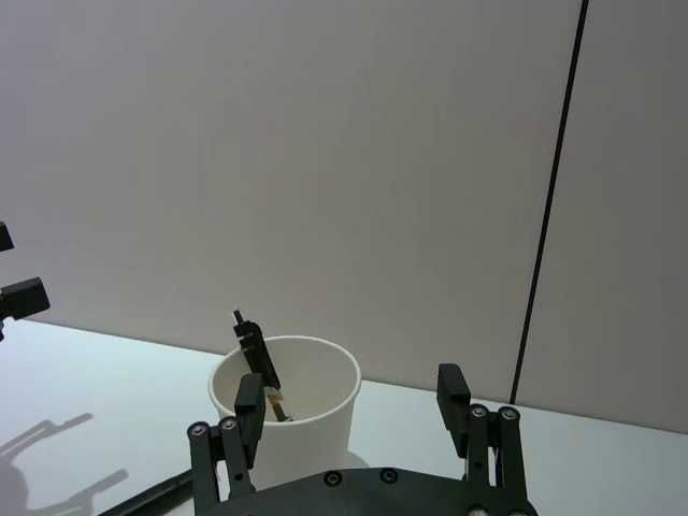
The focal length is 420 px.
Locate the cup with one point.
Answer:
(302,413)

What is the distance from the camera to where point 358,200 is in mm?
358

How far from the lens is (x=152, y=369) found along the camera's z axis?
432 mm

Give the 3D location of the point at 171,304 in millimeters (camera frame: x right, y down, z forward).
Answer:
(-183, 50, 456)

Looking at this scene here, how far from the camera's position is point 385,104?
1.069 feet

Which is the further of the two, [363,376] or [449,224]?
[363,376]

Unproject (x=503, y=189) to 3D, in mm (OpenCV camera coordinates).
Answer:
(125, -53, 323)

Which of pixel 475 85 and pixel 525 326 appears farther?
pixel 525 326

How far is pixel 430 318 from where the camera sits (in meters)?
0.378

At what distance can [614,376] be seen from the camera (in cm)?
34.9

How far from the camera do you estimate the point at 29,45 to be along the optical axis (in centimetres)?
39.2

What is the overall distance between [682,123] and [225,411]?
0.330 metres

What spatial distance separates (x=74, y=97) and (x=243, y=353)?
1.030 feet

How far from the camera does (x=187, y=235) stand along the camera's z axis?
0.419 metres

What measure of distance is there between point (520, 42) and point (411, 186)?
0.124 metres

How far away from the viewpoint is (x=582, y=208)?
1.023ft

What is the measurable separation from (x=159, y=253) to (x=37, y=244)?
0.544 feet
